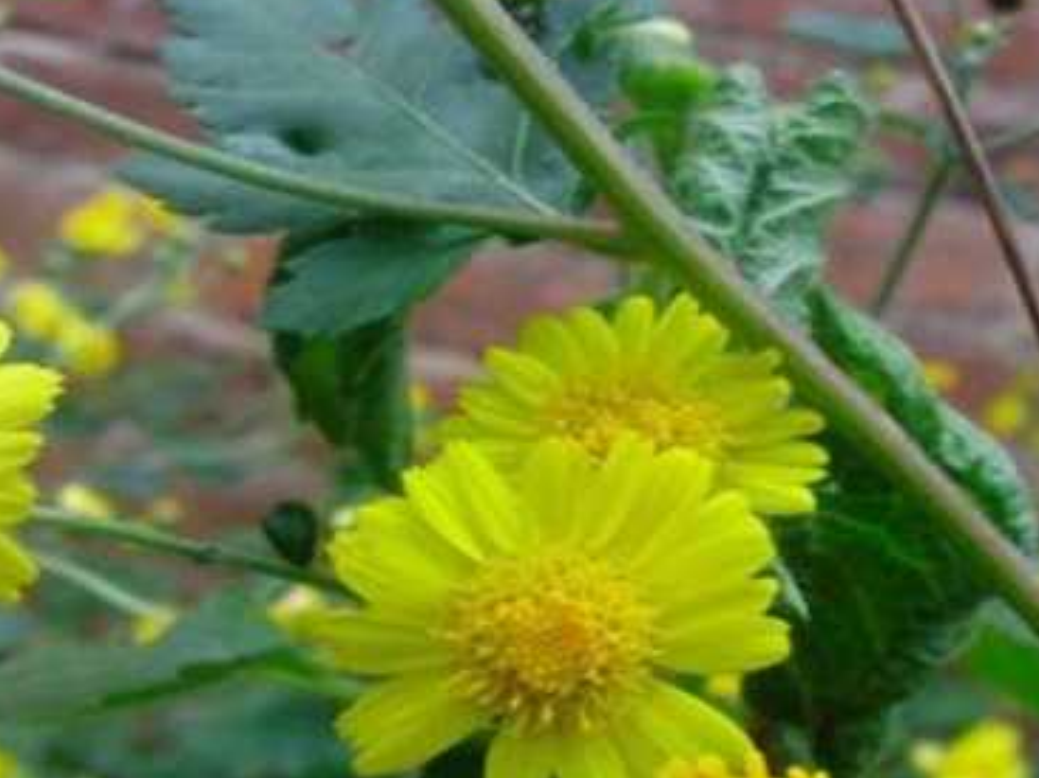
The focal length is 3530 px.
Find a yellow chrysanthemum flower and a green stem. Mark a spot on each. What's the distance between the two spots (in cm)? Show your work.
Yellow chrysanthemum flower: pixel (549, 620), depth ≈ 18.5 cm
Green stem: pixel (168, 543), depth ≈ 21.2 cm
Difference across the image ≈ 2.4 cm
Depth difference = 21.2 - 18.5 = 2.7 cm
Total distance = √(difference across the image² + depth difference²) = √(2.4² + 2.7²) = 3.6 cm
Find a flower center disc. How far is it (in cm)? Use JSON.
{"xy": [549, 640], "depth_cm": 18.5}
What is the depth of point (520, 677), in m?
0.189
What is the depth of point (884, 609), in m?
0.211
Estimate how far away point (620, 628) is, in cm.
18.9
